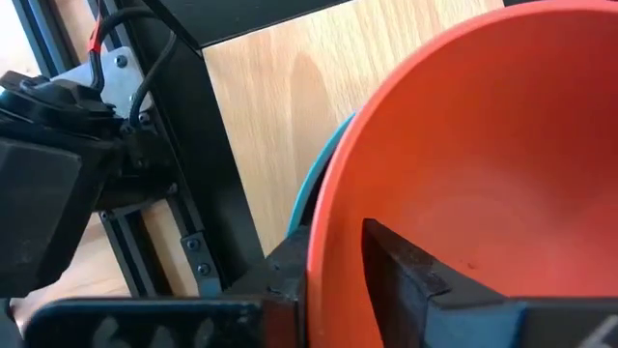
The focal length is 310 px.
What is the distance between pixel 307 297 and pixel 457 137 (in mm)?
91

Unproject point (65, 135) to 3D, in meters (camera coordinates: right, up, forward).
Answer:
(-0.091, 0.015, 0.114)

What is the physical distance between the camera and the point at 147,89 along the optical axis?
22.5 centimetres

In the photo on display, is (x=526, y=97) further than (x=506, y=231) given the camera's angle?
No

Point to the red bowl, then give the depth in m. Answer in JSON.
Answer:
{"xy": [483, 145], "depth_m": 0.127}

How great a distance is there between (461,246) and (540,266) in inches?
1.43

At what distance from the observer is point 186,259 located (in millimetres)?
255

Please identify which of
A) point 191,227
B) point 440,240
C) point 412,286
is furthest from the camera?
point 191,227

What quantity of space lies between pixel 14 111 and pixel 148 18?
169 mm

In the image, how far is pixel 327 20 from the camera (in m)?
0.20

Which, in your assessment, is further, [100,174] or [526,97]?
[100,174]

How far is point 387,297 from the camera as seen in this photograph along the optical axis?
0.07 meters

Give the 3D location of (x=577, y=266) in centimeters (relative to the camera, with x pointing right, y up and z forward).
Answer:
(11.5, -3.9, 13.3)

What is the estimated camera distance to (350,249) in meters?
0.10

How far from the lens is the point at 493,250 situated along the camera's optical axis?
5.42 inches

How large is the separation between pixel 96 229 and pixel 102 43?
148 millimetres

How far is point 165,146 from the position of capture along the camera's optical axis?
22.7cm

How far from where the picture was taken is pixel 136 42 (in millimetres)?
240
